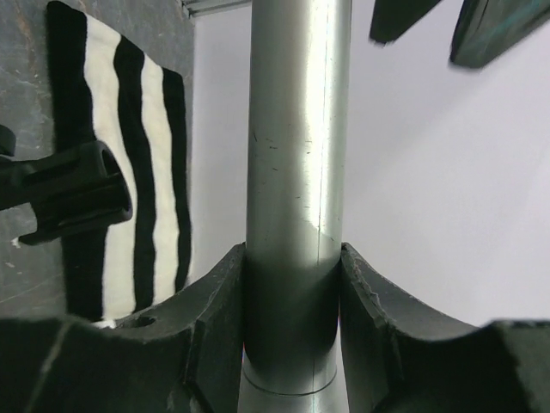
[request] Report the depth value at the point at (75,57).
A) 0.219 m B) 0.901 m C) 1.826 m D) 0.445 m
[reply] D
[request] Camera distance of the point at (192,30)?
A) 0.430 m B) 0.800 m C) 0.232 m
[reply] B
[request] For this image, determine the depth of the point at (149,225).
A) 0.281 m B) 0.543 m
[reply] B
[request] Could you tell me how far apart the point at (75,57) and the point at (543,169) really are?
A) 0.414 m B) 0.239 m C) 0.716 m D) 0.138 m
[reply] C
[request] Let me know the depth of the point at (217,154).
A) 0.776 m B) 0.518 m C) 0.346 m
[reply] A
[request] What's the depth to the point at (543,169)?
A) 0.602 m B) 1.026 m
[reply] A
